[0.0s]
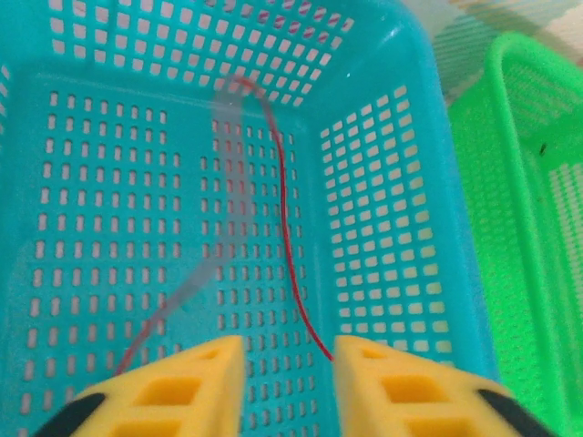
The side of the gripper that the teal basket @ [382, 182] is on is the right.
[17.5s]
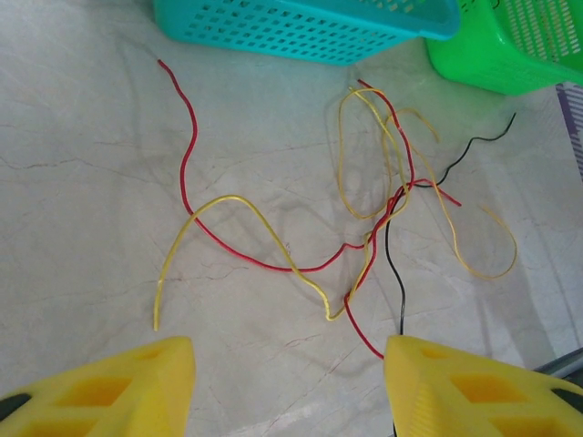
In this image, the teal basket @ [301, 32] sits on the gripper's right.
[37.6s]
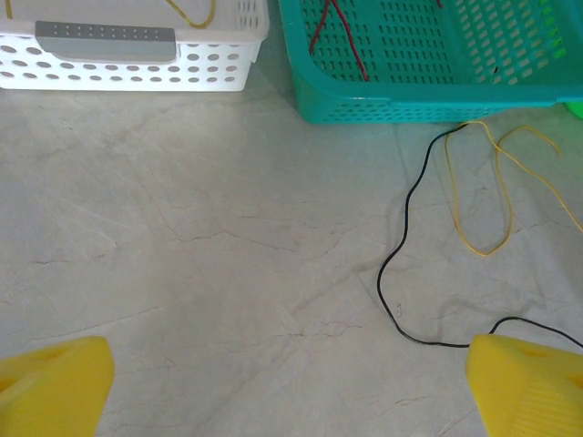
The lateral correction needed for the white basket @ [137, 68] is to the left.
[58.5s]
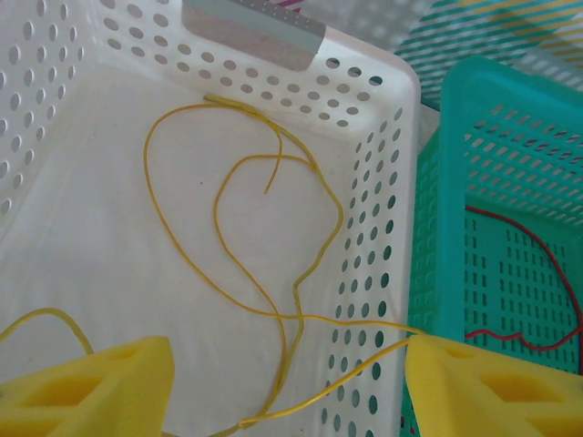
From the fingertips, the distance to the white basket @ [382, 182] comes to 0.148 meters.
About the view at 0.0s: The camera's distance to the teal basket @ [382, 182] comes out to 0.233 meters.
